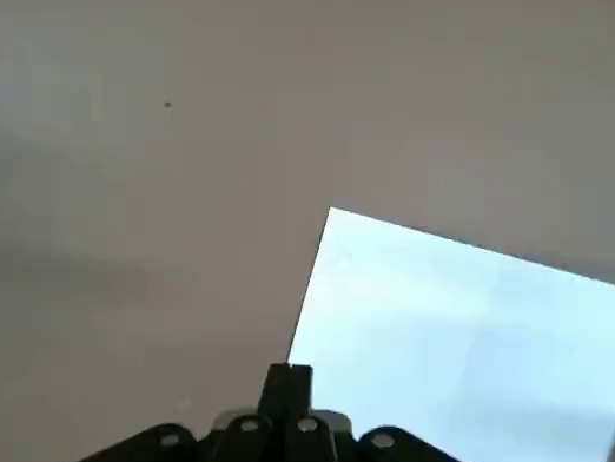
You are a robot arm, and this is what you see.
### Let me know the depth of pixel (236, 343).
Approx. 343 mm

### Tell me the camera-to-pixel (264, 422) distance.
Approx. 112 mm

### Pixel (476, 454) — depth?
Approx. 380 mm

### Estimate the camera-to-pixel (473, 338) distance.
Approx. 366 mm

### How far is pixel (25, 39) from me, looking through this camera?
Approx. 299 mm

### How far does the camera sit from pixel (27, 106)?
Approx. 305 mm

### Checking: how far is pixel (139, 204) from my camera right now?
Approx. 322 mm

